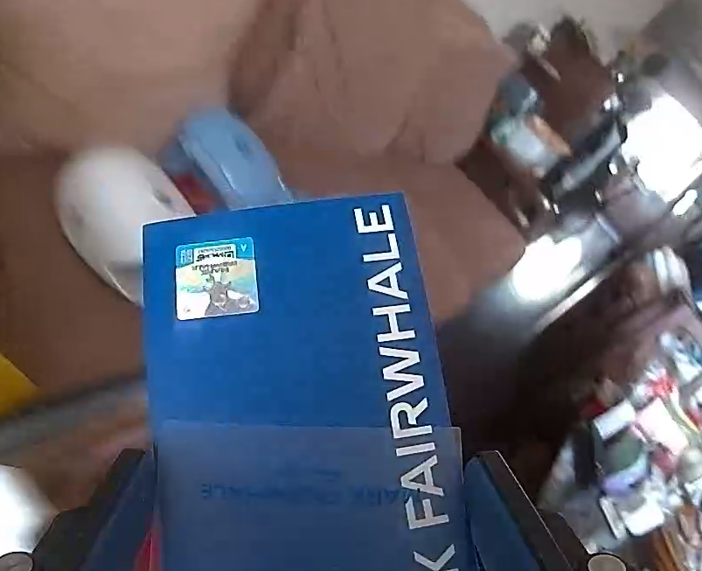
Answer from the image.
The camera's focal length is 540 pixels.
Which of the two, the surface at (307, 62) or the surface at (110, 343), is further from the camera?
the surface at (307, 62)

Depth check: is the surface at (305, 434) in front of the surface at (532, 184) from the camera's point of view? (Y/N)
Y

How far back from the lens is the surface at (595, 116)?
2.77 metres

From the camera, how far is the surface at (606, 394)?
1.44 metres

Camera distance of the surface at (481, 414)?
1.82 metres

